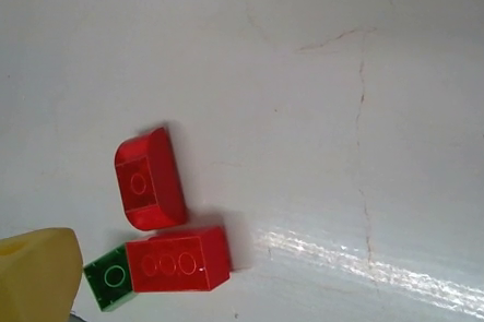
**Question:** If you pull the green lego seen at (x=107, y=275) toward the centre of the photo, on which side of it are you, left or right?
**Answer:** Right.

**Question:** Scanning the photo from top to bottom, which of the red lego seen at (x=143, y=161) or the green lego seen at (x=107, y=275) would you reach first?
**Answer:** The red lego.

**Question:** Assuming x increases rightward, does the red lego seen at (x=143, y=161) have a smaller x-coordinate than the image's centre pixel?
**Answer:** Yes.

